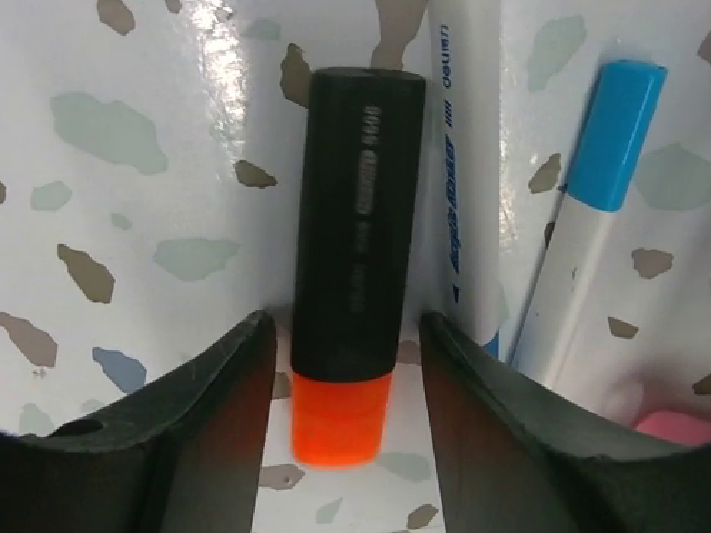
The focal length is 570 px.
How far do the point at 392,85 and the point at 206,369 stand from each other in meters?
0.064

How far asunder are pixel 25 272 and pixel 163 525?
0.362ft

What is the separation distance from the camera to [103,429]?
72 mm

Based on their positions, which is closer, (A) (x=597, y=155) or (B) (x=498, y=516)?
(B) (x=498, y=516)

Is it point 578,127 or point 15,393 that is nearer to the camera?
point 578,127

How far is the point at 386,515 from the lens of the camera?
7.54 inches

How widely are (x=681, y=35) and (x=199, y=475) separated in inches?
4.85

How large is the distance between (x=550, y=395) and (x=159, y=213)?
9.8 cm

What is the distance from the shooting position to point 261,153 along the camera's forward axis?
130 millimetres

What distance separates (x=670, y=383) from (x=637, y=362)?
13mm

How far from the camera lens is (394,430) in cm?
17.2

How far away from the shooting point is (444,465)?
110 millimetres

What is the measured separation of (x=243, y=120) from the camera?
0.412 feet

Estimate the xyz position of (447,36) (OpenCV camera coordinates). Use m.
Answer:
(0.018, -0.046, 0.111)

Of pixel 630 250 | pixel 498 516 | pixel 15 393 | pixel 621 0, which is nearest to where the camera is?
pixel 498 516

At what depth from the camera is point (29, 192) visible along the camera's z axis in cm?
13.5

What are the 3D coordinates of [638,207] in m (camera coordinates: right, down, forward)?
(0.068, -0.014, 0.134)

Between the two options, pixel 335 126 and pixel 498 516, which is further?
pixel 335 126

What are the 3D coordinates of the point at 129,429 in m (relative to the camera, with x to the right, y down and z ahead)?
(-0.029, 0.021, 0.072)

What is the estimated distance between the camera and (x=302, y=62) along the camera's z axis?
0.391ft

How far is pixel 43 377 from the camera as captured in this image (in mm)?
165

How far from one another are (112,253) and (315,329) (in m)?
0.057

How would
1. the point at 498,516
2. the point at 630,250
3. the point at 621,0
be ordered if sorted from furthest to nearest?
the point at 630,250
the point at 621,0
the point at 498,516
